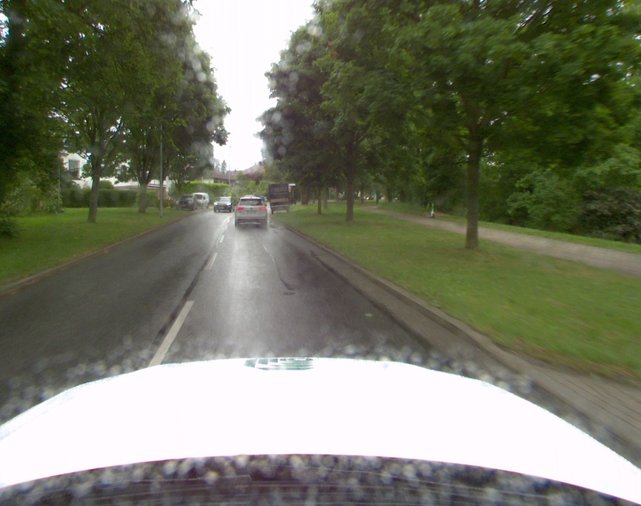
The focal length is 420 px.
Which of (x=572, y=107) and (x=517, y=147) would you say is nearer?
(x=572, y=107)

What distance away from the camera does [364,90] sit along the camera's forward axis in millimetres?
8725

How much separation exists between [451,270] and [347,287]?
203 cm

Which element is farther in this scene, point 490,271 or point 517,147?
point 517,147

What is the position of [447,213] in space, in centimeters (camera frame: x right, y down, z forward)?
(943, -313, 3321)

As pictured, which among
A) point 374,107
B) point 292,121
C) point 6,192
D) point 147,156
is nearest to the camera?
point 374,107

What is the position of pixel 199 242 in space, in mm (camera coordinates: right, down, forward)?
(-4371, -360, 14699)

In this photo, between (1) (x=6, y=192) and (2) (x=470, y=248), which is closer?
(2) (x=470, y=248)

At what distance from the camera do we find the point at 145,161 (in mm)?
29357

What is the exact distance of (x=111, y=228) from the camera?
17.5 metres

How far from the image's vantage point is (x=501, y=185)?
1362 inches

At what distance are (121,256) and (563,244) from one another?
14029 mm

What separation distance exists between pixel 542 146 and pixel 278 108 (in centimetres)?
1407

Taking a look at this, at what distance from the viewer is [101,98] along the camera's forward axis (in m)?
10.7

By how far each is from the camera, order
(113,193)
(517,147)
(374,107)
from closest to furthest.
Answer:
(374,107), (517,147), (113,193)

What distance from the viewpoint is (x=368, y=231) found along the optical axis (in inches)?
666

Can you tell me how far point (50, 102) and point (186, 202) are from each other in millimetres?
31959

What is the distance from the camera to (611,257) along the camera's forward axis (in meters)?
12.2

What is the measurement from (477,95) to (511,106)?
38.2 inches

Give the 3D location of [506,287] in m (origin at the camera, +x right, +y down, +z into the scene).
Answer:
(2.65, 0.46, 6.63)

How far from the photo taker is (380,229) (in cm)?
1748

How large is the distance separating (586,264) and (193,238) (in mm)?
12332

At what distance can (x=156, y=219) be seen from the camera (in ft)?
79.0
